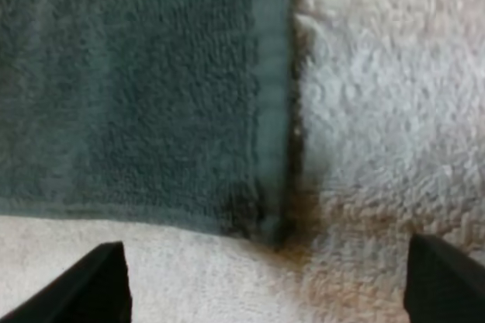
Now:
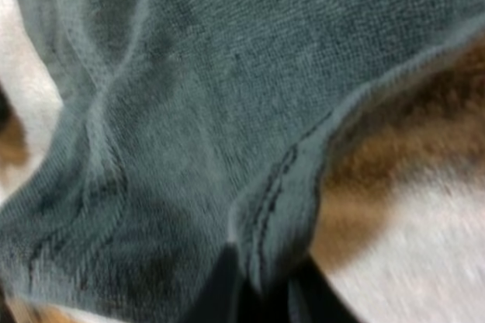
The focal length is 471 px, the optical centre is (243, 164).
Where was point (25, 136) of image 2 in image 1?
out of view
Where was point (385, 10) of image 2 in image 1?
out of view
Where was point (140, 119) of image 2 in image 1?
out of view
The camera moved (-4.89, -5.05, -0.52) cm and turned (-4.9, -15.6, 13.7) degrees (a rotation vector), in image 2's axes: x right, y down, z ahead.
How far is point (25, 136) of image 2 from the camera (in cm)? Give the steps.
In image 1: out of view, so can't triangulate
Estimated depth ~ 39.5 cm
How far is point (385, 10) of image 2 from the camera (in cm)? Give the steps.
In image 1: out of view, so can't triangulate
Estimated depth ~ 10.8 cm
